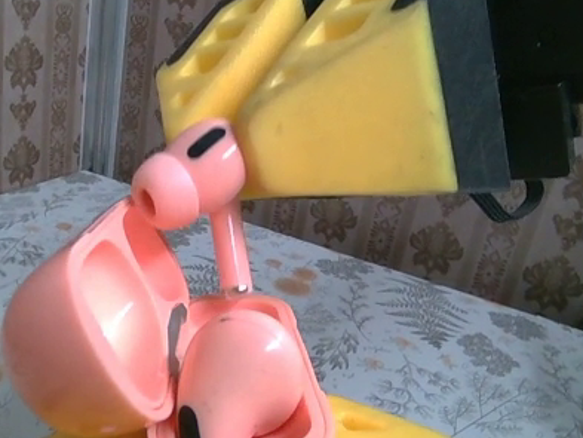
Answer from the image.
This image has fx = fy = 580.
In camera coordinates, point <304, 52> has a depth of 10 cm.
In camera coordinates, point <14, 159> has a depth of 77 cm.
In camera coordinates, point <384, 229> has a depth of 79 cm.
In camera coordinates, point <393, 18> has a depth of 10 cm.
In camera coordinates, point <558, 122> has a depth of 15 cm.
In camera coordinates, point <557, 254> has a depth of 72 cm.
